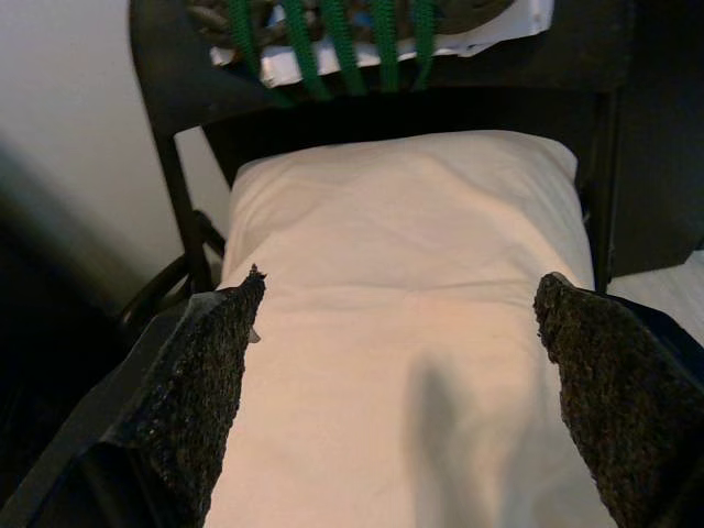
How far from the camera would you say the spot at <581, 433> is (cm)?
Roughly 8.7 cm from the viewpoint.
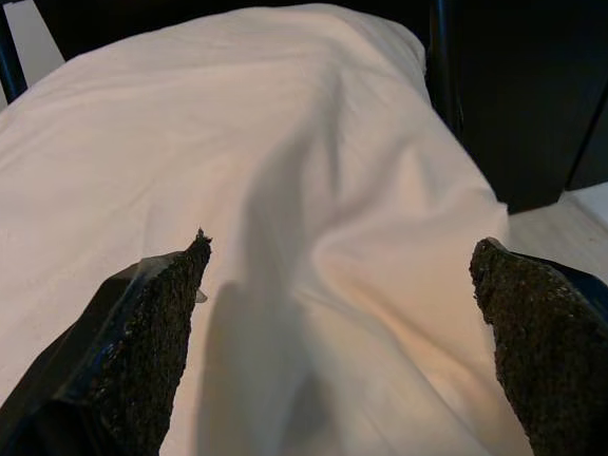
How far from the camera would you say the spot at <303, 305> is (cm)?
Roughly 15.0 cm from the viewpoint.
